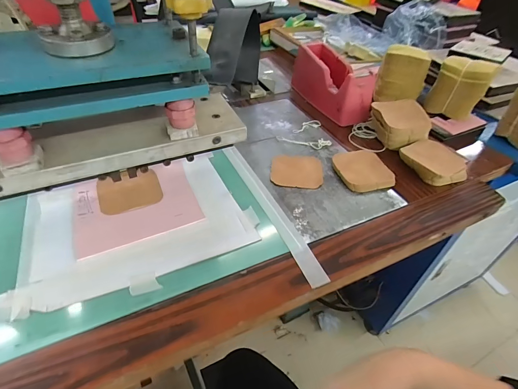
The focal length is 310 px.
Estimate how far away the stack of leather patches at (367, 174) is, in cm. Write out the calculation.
Endpoints: (335, 171), (392, 171)
Physical size ≈ 8.9 cm
Apparent size = 392 - 335 = 57 px
Depth = focal length × physical size / apparent size = 310 × 8.9 / 57 = 48.4 cm
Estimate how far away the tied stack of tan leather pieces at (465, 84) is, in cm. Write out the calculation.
Endpoints: (477, 59), (449, 118)
Physical size ≈ 11.9 cm
Apparent size = √((477 - 449)² + (118 - 59)²) = 65 px
Depth = focal length × physical size / apparent size = 310 × 11.9 / 65 = 56.8 cm
